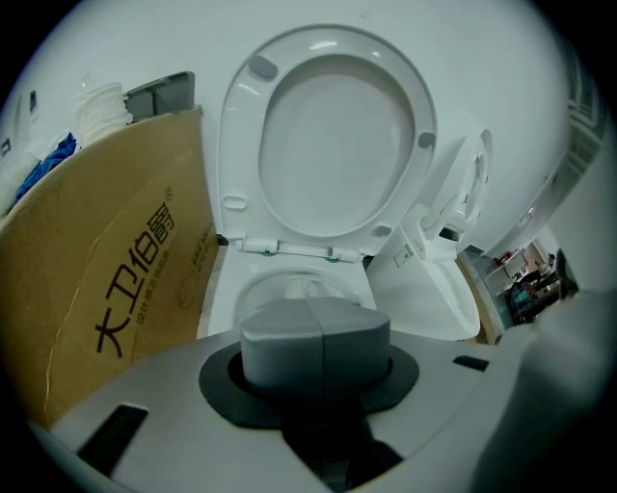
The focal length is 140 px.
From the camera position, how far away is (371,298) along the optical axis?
336mm

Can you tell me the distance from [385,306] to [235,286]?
29.29 inches

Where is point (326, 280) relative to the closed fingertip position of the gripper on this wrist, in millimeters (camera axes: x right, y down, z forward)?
(38, 30, 262)

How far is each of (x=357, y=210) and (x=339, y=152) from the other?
11.4 centimetres

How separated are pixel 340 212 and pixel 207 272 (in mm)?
627

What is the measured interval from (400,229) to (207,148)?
2.774 feet

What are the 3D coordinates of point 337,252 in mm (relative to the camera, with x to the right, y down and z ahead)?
(70, 10, 340)

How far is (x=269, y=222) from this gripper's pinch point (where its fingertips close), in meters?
0.201

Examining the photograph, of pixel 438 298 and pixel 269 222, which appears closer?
pixel 269 222

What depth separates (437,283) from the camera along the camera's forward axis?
446 mm

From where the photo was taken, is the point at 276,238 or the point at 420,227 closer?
the point at 276,238

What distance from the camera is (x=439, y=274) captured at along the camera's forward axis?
479 mm

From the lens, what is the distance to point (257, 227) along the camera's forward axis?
269 mm

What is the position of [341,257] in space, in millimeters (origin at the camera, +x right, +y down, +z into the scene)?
(81, 22, 350)

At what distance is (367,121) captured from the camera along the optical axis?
0.551 feet

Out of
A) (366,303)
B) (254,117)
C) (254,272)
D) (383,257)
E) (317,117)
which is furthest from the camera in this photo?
(383,257)

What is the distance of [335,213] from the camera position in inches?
10.74

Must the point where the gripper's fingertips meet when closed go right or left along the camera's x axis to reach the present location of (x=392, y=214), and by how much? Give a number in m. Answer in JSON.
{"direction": "right", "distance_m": 0.165}

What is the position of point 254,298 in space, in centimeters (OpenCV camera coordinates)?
(-13.3, 12.3, 33.4)

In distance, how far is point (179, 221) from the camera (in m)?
0.335

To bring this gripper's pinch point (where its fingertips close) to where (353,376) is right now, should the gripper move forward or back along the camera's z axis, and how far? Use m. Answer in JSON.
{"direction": "back", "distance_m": 0.056}

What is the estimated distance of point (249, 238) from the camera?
286 millimetres

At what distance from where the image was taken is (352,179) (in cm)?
23.2

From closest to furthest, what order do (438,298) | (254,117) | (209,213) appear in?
(254,117), (438,298), (209,213)

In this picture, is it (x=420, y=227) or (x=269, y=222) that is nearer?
(x=269, y=222)

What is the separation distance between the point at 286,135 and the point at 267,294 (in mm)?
349

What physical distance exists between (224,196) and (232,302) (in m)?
0.186
